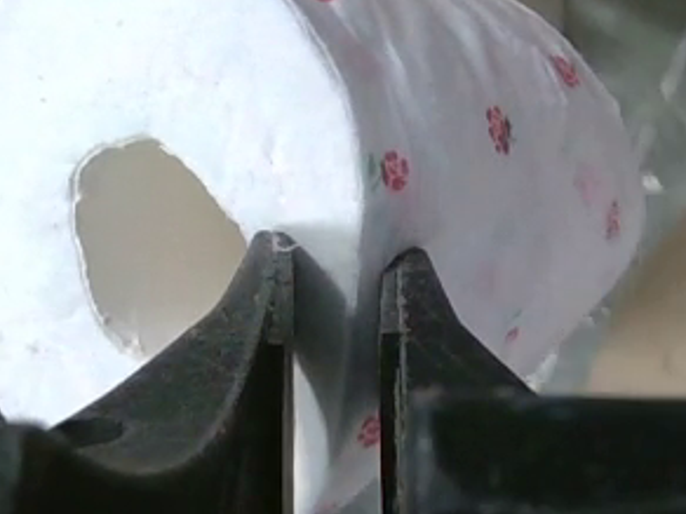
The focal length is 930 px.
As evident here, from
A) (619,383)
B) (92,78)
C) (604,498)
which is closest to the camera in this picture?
(604,498)

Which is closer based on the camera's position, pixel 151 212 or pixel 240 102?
pixel 240 102

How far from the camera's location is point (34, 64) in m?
0.165

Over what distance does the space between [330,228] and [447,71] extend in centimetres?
3.8

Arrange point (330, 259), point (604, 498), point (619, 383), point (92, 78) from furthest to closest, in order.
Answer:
point (619, 383)
point (92, 78)
point (330, 259)
point (604, 498)

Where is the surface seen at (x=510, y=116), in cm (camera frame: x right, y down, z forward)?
(3.1, -2.6, 16.6)

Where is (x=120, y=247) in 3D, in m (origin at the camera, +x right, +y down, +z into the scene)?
(-0.041, -0.002, 0.174)

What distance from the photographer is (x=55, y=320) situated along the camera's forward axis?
17.6 cm

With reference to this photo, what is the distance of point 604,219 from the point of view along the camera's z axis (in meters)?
0.198

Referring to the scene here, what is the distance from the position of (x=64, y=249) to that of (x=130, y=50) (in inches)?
1.62

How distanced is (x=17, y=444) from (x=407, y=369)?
0.060m

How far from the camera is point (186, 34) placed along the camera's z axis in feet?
0.472

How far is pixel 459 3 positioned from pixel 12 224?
0.094 metres

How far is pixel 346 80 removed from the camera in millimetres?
132

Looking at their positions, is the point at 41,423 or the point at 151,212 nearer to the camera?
the point at 41,423

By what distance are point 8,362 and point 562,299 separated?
10.9 cm

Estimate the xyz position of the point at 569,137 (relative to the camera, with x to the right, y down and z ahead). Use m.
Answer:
(0.046, -0.024, 0.184)

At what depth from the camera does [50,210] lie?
17.1 cm

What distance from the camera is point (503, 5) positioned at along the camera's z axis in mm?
192

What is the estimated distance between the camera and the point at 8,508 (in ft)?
0.112

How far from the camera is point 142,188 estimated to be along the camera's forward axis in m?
0.172

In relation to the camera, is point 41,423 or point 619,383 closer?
point 41,423
